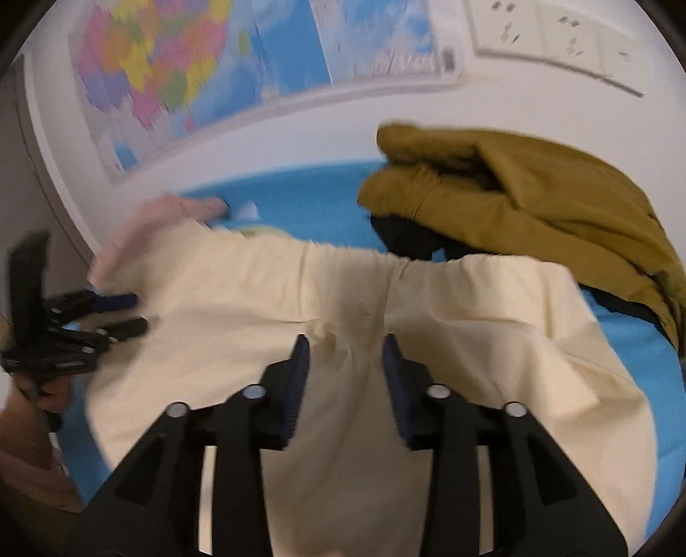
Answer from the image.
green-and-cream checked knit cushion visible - no
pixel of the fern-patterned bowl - not visible
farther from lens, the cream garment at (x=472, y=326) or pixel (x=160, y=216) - pixel (x=160, y=216)
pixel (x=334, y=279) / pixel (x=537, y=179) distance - 19.0 centimetres
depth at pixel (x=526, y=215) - 16.4 centimetres
